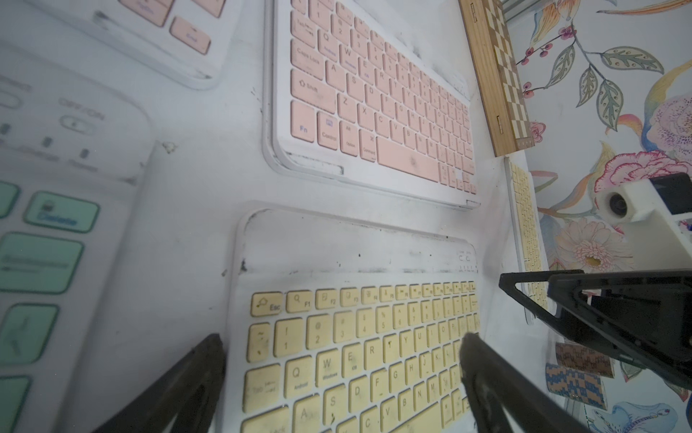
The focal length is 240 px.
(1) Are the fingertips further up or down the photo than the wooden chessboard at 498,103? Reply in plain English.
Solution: In the photo, the fingertips appear further down.
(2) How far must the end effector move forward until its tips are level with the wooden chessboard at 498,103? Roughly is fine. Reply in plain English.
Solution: The approach depth from the fingertips to the wooden chessboard at 498,103 is about 12 in.
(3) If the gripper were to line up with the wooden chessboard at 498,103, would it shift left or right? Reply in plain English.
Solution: The wooden chessboard at 498,103 lies to the gripper's right.
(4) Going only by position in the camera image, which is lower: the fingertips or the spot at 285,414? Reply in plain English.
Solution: In the camera image, the spot at 285,414 appears lower than the fingertips.
